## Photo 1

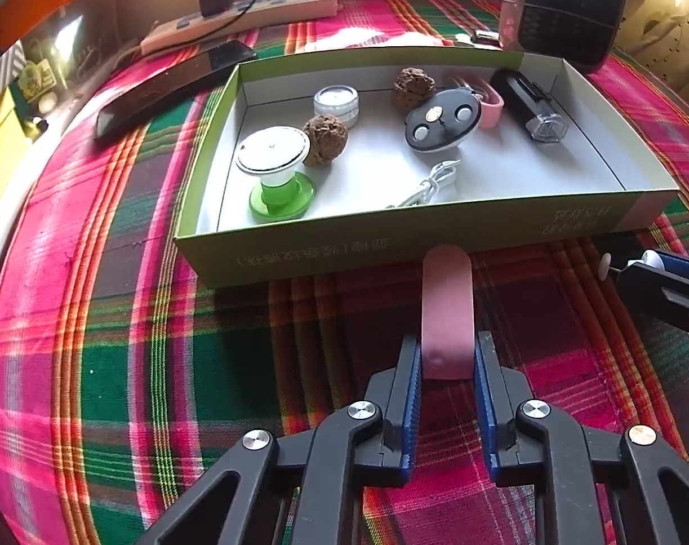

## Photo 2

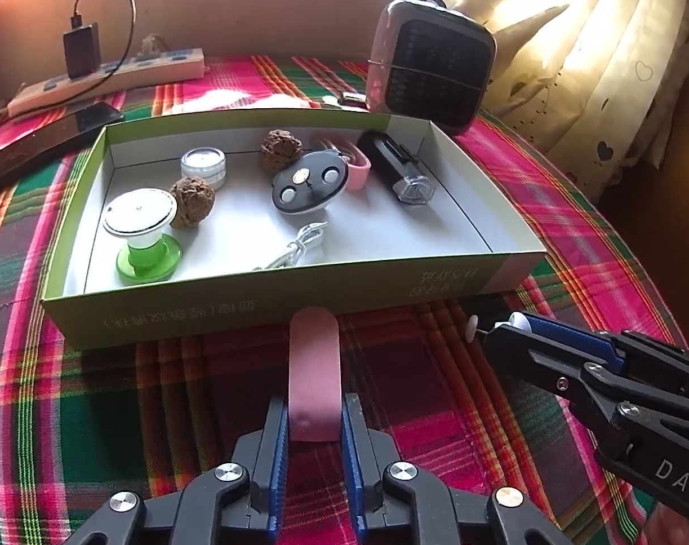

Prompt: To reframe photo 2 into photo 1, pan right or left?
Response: left

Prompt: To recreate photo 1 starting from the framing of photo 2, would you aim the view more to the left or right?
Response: left

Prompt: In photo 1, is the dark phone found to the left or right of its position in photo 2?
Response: right

